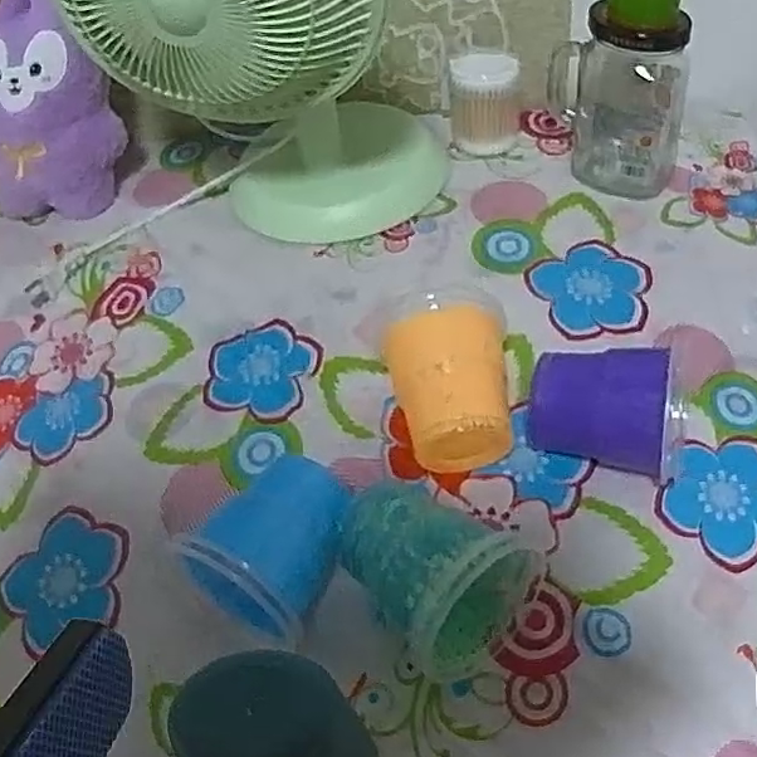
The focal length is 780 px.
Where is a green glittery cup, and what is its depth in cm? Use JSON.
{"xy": [438, 576], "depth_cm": 32.3}
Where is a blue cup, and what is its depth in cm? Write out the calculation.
Location: (262, 545)
Opposite edges: (230, 496), (324, 590)
Size in the image = sqrt((324 - 230)**2 + (590 - 496)**2) = 133 px
Actual size ~ 6.3 cm
Distance from the camera = focal length * actual size / size in the image = 780 * 6.3 / 133 = 36.9 cm
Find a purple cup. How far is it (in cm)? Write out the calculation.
Location: (607, 406)
Opposite edges: (529, 400), (667, 415)
Size in the image = sqrt((667 - 529)**2 + (415 - 400)**2) = 139 px
Actual size ~ 7.3 cm
Distance from the camera = focal length * actual size / size in the image = 780 * 7.3 / 139 = 41.0 cm
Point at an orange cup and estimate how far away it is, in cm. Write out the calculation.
Location: (450, 381)
Opposite edges: (438, 303), (454, 475)
Size in the image = sqrt((454 - 438)**2 + (475 - 303)**2) = 173 px
Actual size ~ 9.3 cm
Distance from the camera = focal length * actual size / size in the image = 780 * 9.3 / 173 = 41.9 cm
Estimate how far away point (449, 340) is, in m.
0.409
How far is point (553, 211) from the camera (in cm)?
56.8
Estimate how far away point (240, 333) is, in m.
0.508
